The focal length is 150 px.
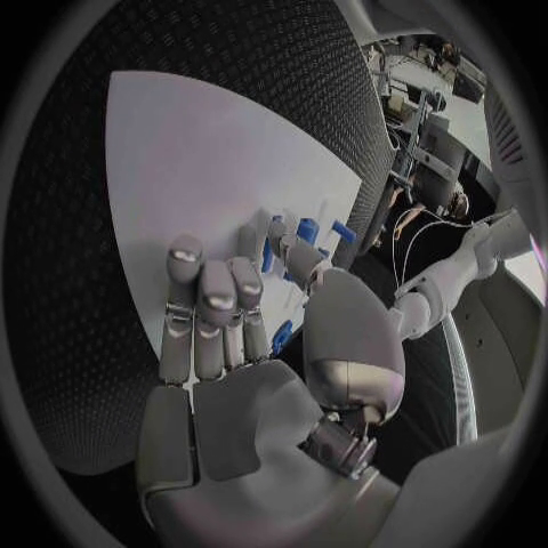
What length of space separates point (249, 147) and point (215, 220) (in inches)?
1.92

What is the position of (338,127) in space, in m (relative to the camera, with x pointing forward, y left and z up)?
(0.146, -0.086, 0.145)

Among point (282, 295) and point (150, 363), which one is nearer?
point (150, 363)

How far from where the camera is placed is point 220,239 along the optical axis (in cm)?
11.6

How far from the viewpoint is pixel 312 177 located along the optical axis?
6.11 inches

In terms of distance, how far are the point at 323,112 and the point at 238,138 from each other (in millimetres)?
106

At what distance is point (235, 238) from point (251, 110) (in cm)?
8.0

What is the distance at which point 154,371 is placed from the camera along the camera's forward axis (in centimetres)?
13.1

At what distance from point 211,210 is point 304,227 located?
0.293 ft

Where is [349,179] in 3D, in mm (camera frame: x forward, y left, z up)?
(227, -140, 130)

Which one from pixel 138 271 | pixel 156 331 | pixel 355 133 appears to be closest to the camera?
pixel 138 271

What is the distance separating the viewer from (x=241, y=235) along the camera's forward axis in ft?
0.412

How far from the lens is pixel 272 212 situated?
0.141 metres

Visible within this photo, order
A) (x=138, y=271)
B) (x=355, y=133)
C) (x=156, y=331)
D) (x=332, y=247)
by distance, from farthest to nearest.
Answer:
(x=332, y=247) → (x=355, y=133) → (x=156, y=331) → (x=138, y=271)

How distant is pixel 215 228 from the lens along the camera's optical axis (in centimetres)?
10.8

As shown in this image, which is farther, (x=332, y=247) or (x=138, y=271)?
(x=332, y=247)

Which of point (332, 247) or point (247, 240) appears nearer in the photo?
point (247, 240)

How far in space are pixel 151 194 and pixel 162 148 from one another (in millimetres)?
21

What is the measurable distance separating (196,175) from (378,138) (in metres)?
0.397

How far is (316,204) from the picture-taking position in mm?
189

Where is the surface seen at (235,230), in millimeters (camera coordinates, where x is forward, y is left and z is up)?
(122, 28, 28)

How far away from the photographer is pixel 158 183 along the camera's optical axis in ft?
0.216

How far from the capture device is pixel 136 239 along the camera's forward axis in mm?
70
